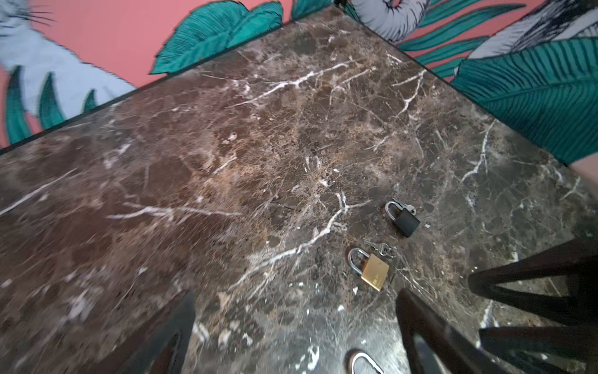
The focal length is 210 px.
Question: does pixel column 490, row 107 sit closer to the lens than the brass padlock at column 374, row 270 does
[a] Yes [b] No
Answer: b

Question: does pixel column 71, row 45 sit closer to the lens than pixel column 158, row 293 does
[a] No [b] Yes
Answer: a

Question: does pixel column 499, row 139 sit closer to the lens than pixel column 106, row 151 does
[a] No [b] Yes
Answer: a

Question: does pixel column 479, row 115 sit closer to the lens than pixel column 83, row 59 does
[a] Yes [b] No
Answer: b

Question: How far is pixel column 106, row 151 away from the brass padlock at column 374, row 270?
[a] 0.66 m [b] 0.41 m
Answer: b

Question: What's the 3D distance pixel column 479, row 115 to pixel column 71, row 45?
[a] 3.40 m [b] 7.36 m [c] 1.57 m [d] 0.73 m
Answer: d

